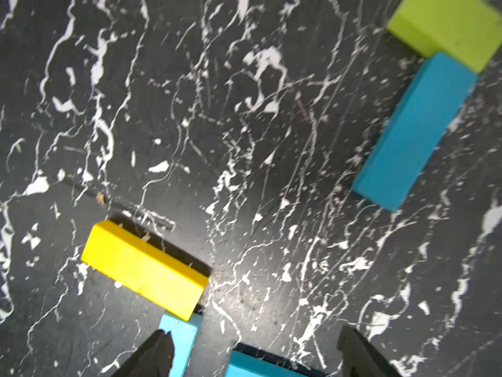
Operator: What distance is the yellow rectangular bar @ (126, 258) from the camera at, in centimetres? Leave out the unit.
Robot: 17
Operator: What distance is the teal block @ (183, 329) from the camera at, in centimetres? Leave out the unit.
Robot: 17
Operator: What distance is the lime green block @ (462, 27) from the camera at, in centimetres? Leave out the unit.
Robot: 14
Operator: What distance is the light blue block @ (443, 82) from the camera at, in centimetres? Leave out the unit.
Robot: 14
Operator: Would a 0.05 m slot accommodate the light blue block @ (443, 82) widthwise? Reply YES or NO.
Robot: YES
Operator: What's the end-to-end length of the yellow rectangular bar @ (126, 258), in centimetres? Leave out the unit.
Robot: 9
